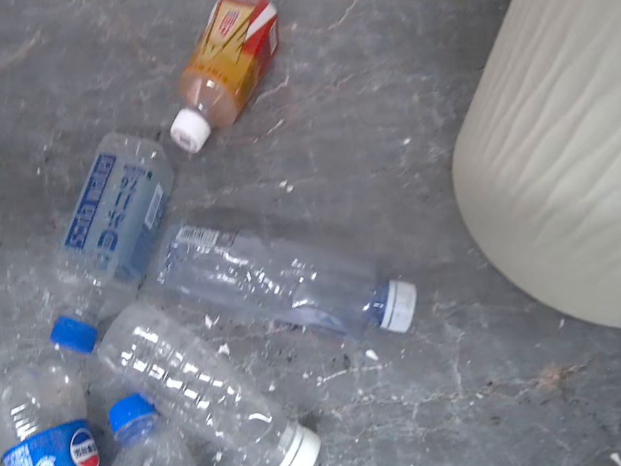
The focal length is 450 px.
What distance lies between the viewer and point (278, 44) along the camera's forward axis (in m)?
0.434

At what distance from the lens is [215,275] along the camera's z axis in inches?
12.13

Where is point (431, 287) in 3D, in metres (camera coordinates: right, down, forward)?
(0.088, 0.041, 0.360)

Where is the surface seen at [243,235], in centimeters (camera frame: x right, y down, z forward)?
(-5.1, 0.3, 31.8)

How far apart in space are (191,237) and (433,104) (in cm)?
24.6

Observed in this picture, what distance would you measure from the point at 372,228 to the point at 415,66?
159 mm

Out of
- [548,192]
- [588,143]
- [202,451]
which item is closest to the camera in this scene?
[588,143]

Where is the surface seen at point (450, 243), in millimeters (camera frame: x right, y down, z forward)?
(104, 10, 376)

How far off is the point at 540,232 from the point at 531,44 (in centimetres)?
10.3

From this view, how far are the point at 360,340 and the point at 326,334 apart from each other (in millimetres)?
26

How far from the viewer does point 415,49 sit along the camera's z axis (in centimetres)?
45.3

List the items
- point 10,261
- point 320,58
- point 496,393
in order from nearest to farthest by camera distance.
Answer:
1. point 496,393
2. point 10,261
3. point 320,58

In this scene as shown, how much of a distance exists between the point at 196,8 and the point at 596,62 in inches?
15.03

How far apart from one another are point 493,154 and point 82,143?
13.69 inches

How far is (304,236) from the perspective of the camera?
0.374m

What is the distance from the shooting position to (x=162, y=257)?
1.040ft

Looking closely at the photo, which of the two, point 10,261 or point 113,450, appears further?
point 10,261

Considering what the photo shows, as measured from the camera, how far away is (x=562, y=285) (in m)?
0.327

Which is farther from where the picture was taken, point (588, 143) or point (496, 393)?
point (496, 393)

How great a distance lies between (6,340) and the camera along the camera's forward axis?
0.329m

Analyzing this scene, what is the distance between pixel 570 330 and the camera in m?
0.351

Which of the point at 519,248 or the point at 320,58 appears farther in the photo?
the point at 320,58

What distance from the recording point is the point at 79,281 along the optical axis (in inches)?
11.75
